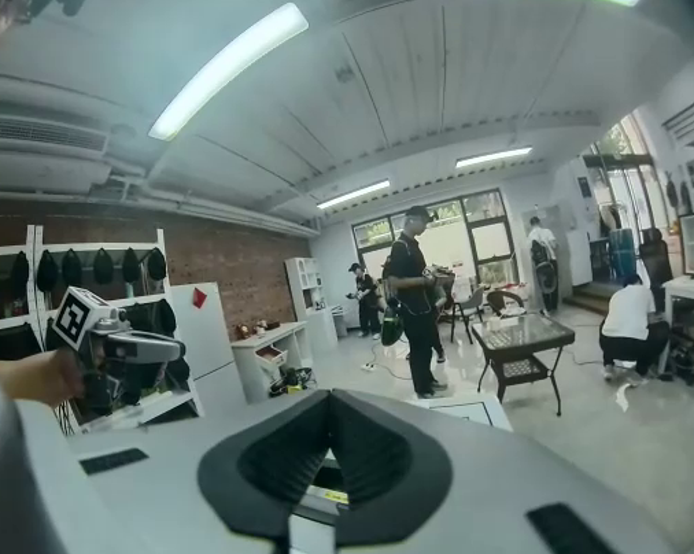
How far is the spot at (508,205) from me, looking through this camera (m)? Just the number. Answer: 3.513
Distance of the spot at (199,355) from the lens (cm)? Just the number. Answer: 151.4
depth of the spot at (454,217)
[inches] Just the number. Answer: 161.6
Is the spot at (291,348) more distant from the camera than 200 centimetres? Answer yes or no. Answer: Yes.
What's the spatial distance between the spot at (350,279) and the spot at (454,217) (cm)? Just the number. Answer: 261.0
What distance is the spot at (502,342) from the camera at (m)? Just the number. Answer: 1.162
